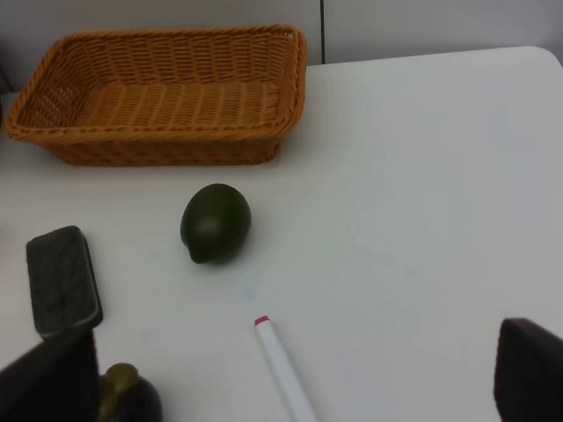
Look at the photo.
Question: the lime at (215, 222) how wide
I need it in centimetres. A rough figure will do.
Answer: Just about 6 cm.

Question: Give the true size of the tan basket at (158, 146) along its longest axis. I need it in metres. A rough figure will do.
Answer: I make the tan basket at (158, 146) about 0.30 m.

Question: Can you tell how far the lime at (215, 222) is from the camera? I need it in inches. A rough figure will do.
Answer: 17 in.

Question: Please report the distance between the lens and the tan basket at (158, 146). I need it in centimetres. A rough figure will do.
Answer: Roughly 53 cm.

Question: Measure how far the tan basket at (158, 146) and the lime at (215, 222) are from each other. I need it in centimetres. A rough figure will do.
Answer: I'd say 13 cm.

